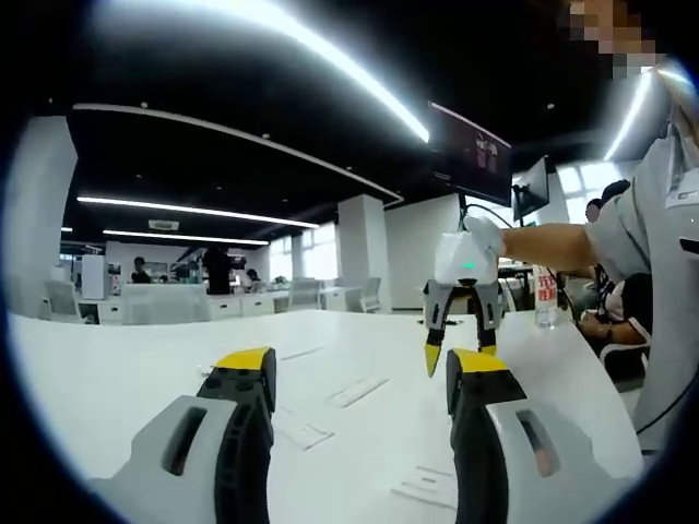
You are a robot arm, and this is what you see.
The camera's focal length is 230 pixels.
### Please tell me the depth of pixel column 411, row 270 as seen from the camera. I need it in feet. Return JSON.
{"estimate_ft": 17.0}

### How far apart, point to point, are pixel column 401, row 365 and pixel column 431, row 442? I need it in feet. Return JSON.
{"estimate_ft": 0.7}

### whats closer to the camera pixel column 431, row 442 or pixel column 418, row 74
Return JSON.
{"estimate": "pixel column 431, row 442"}

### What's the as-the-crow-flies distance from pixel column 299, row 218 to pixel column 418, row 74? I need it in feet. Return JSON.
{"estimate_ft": 15.0}

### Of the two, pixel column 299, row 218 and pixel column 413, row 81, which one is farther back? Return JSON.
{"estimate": "pixel column 299, row 218"}

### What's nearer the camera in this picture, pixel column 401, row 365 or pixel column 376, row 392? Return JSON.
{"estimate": "pixel column 376, row 392"}

